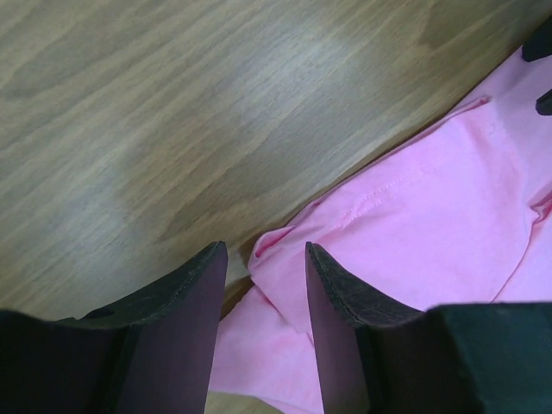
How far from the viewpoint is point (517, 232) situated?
0.231m

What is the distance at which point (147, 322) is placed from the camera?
0.212 feet

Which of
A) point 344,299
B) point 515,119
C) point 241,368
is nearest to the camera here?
point 344,299

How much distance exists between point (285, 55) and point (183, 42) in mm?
53

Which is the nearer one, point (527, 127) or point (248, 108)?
point (248, 108)

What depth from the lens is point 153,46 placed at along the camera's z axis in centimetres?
16.1

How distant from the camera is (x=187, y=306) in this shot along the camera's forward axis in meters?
0.087

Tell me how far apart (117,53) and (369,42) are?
13.4 cm

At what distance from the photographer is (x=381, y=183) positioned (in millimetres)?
198

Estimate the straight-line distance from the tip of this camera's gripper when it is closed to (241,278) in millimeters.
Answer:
53

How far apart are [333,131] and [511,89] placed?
13.0 centimetres

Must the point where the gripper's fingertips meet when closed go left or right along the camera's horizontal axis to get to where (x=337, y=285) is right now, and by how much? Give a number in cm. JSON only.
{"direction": "right", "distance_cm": 2.2}

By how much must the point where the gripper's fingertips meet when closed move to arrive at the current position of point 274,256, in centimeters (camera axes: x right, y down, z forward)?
(0.4, 0.8, 3.4)

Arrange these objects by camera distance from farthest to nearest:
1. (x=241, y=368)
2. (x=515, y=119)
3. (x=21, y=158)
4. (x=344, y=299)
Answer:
1. (x=515, y=119)
2. (x=241, y=368)
3. (x=21, y=158)
4. (x=344, y=299)

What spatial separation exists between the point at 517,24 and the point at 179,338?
10.73 inches

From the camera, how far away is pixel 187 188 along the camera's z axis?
0.178m

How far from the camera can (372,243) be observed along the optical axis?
0.206 m

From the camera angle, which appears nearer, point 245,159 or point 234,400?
point 245,159

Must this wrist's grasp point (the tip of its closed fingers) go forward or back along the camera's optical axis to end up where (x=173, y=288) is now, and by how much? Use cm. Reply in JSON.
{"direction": "back", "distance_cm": 5.7}

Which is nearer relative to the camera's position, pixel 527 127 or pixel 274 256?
pixel 274 256

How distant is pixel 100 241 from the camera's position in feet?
0.558

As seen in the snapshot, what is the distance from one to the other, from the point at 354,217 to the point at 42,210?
0.163m

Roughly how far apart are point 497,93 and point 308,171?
0.454ft

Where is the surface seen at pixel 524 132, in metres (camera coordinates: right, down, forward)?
(0.169, -0.055, 0.229)

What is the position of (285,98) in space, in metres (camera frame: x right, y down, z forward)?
(0.004, -0.062, 0.184)

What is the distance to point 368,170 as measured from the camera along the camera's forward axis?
7.68 inches

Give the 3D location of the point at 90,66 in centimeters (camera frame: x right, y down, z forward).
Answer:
(-8.8, -6.7, 15.5)
